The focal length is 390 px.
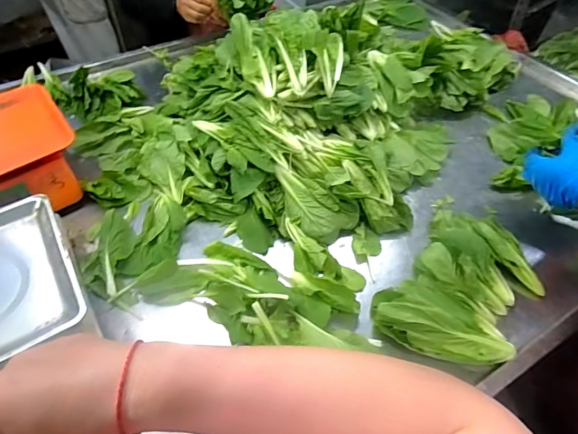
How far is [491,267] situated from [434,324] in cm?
15.7

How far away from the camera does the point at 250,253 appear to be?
654 millimetres

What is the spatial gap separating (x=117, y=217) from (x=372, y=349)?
478 millimetres

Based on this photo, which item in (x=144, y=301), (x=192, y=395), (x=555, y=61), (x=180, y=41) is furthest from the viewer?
(x=555, y=61)

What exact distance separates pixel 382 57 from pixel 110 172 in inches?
24.91

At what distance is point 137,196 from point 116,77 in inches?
14.46

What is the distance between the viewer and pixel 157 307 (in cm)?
59.4

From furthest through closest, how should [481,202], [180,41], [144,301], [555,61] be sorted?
[555,61] → [180,41] → [481,202] → [144,301]

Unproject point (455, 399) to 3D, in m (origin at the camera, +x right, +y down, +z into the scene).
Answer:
(0.096, 0.107, 0.232)

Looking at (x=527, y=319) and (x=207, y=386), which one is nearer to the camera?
(x=207, y=386)

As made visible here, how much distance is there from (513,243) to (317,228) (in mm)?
319

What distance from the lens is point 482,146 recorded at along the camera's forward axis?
851 mm

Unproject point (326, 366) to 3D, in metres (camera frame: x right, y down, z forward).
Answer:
(0.022, 0.089, 0.234)

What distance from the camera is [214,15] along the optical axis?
103.0 cm

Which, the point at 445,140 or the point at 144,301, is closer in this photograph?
the point at 144,301

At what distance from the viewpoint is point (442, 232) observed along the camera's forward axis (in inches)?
25.64

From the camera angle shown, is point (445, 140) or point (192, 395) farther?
point (445, 140)

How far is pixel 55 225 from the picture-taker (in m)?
0.56

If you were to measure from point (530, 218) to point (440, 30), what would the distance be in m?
0.69

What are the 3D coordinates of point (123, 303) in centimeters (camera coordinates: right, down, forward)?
(-26.0, 13.5, 59.5)

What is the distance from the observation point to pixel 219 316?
0.58 metres

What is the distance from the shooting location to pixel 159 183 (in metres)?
0.72

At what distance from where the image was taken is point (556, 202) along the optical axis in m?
0.62
